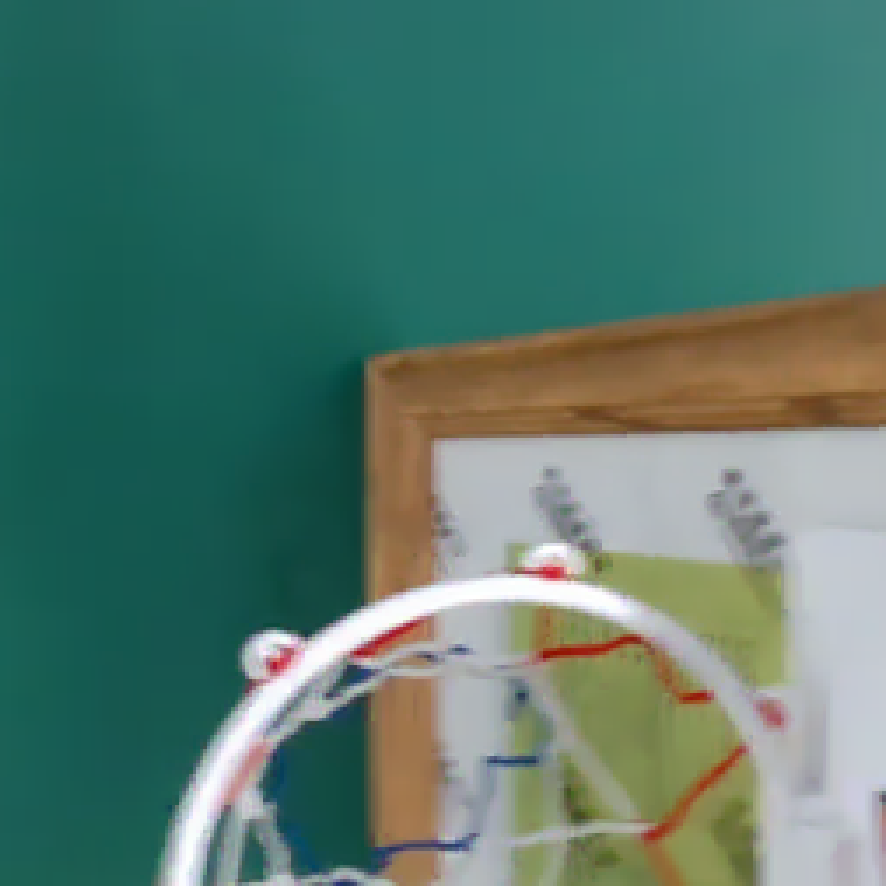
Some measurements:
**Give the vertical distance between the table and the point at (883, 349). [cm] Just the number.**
22.3

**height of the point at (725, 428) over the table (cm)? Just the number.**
17.2

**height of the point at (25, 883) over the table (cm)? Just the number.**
0.0

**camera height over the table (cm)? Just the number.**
55.9

